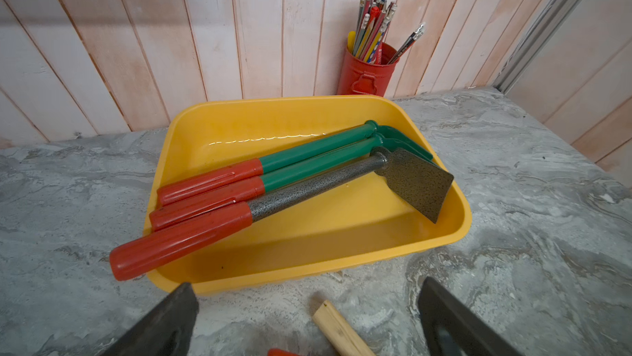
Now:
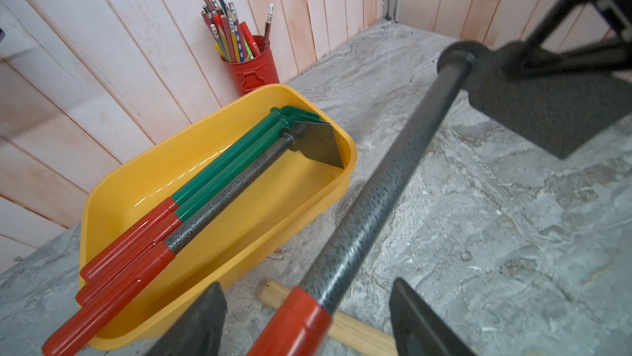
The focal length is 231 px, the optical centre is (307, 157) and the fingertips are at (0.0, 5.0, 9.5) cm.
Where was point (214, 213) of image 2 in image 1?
[298, 199]
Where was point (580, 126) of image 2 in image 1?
out of view
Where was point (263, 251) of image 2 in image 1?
[327, 267]
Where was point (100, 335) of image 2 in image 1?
[159, 270]
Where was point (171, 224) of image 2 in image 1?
[255, 187]
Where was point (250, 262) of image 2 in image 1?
[310, 270]
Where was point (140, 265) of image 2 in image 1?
[220, 217]
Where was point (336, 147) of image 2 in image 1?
[441, 200]
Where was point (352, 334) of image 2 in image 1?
out of view
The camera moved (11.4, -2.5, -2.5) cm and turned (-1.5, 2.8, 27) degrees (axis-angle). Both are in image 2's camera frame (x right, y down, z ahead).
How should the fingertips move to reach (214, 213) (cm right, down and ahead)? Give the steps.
Same point in image 1: (298, 199)
Lens distortion: small
Corrected for the turn = (298, 199) rotated by (1.5, -2.8, -27) degrees = (306, 195)
Parallax in x = 306 − 214 = 92 px
Pixels from centre = 306 − 307 = -1 px
Depth = (focal length × move right − pixels from centre × move ahead) ÷ parallax = (231 × 11.4 − (-1) × (-2.5)) ÷ 92 = (2633.4 − 2.5) ÷ 92 = 2630.9 ÷ 92 = 28.6 cm
Right of the camera ≈ -11.5 cm
Down from the camera ≈ 6.4 cm
Offset = (right, down, depth) − fingertips = (-11.5, 6.4, 28.6) − (0.0, 5.0, 9.5) = (-11.5, 1.4, 19.1) cm
Would closing now pinch that exact spot? no
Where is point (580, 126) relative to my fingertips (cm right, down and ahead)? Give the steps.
Same point in image 1: out of view, so can't triangulate
Depth ≈ 16.5 cm
Right of the camera ≈ 19.6 cm
Down from the camera ≈ -2.1 cm
Offset = (right, down, depth) − fingertips = (19.6, -2.1, 16.5) − (0.0, 5.0, 9.5) = (19.6, -7.1, 7.0) cm
Would closing now pinch that exact spot? no
